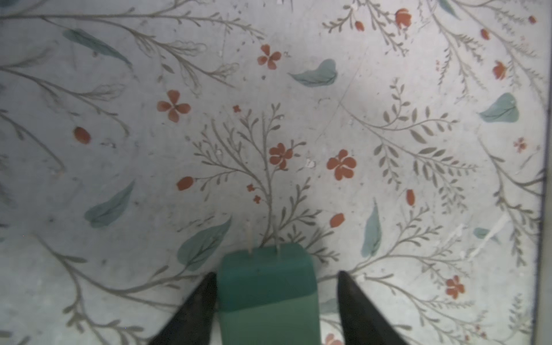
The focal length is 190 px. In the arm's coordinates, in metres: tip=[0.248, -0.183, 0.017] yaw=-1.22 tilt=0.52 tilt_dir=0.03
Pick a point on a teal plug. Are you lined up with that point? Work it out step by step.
Teal plug: at (267, 288)
Going straight down, the gripper lands at: (274, 284)
Error right in the picture ≈ -0.006 m
Error up in the picture ≈ 0.007 m, after correcting for the viewing angle (in raw pixels, the point is below the landing spot)
Picture right, in the arm's axes = (cos(yaw), sin(yaw)) = (cos(-1.22), sin(-1.22)) = (0.344, -0.939)
Picture up, in the arm's axes = (-sin(yaw), cos(yaw)) = (0.939, 0.344)
Move = error right × picture right + error up × picture up = -0.006 × (0.344, -0.939) + 0.007 × (0.939, 0.344) = (0.005, 0.008) m
Goal = tip + move = (0.248, -0.183) + (0.005, 0.008) = (0.253, -0.175) m
Distance to move = √(0.005² + 0.008²) = 0.009 m
Lined up (within 0.02 m)? 0.009 < 0.02, so yes
